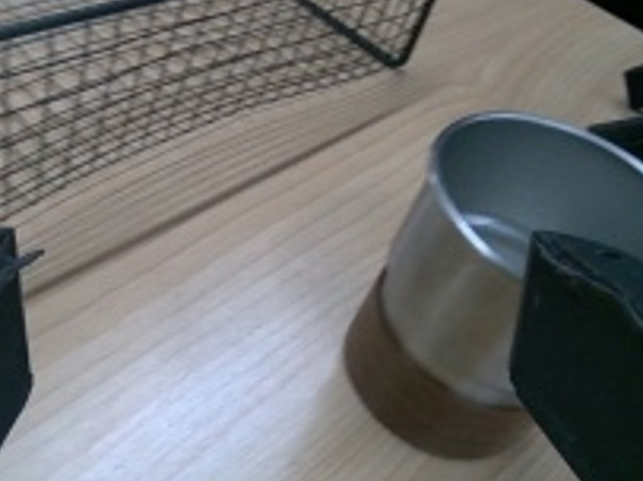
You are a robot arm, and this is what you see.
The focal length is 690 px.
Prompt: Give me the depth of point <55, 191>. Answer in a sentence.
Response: From the lens, point <55, 191> is about 10.1 in away.

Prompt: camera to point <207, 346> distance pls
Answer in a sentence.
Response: The camera sees point <207, 346> at a depth of 9.0 in.

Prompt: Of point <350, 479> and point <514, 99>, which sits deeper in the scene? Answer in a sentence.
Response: Of point <350, 479> and point <514, 99>, the one with the larger depth is point <514, 99>.

